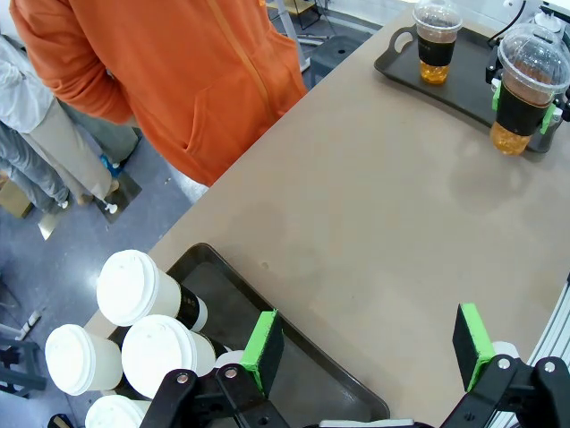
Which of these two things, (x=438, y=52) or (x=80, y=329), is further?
(x=438, y=52)

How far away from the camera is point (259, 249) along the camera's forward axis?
0.51 meters

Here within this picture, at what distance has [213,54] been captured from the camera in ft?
1.64

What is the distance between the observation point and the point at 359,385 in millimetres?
366

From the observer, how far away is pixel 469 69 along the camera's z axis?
0.57 meters

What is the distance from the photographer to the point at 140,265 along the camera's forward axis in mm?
341

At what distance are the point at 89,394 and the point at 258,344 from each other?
1.80 m

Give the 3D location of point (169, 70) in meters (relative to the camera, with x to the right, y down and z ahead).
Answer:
(-0.189, -0.236, 0.474)

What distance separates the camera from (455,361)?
14.31 inches

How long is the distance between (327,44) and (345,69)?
3.310ft

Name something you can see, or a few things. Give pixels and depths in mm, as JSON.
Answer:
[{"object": "dark tray", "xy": [303, 380], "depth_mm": 401}, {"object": "brown tabletop", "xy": [375, 205], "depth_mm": 494}]

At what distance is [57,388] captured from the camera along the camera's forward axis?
1345 mm

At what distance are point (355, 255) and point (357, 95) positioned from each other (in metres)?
0.33

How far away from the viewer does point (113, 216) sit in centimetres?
179.5

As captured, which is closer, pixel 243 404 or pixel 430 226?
pixel 243 404

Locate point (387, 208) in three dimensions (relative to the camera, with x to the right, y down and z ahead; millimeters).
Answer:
(160, -9, 487)

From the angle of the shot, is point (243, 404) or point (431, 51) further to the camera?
point (431, 51)

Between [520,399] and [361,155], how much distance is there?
0.50 m
